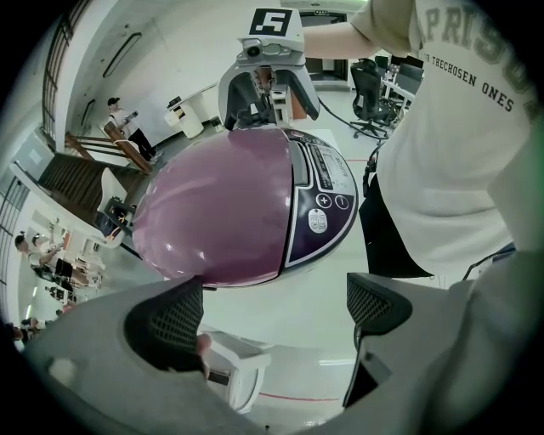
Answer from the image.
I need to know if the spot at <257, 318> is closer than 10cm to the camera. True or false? false
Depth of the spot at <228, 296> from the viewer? Maybe 27.6cm.
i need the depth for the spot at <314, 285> Estimated at 25.5cm.
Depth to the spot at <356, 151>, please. I'd estimate 144.0cm.
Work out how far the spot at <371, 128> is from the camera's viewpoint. It's 140.4cm away.
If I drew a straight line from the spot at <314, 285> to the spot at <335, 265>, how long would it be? They're about 6.8cm apart.
